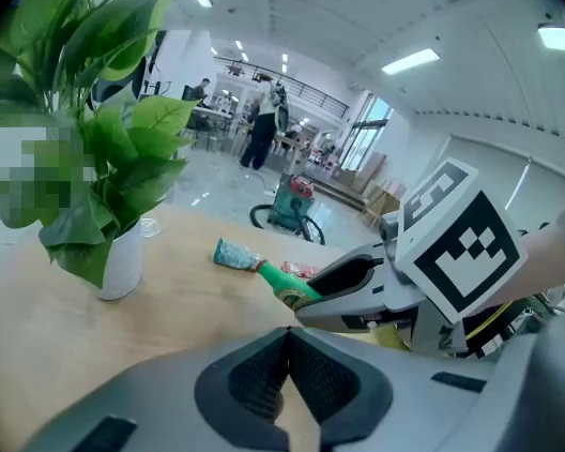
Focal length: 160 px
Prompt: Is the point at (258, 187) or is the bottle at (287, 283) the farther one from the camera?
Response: the point at (258, 187)

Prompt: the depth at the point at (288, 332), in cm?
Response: 9.0 centimetres

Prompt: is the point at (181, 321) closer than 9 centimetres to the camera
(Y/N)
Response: N

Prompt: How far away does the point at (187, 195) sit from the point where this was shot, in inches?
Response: 52.1 inches

